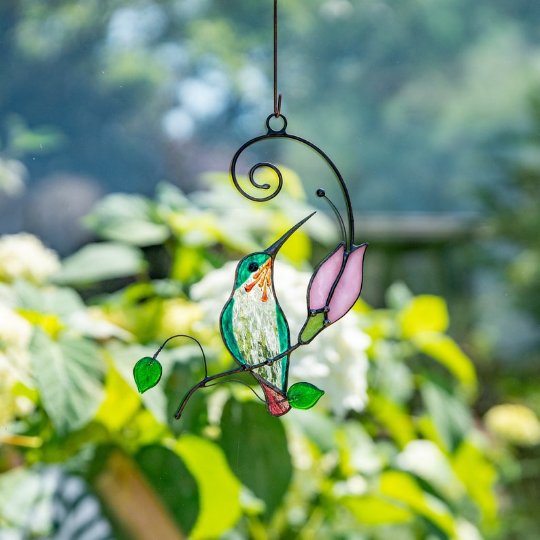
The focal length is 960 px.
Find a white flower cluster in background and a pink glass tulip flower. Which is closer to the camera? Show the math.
White flower cluster in background: pixel (313, 358), depth ≈ 93.6 cm
Pink glass tulip flower: pixel (332, 290), depth ≈ 75.8 cm
Comparison: 75.8 < 93.6
Closer: pink glass tulip flower
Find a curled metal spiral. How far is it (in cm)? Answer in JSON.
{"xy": [279, 175], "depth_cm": 75.0}
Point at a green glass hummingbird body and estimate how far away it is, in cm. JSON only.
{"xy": [260, 324], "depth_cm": 76.7}
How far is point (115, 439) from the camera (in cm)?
103.0
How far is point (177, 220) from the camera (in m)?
1.178
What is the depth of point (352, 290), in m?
0.765
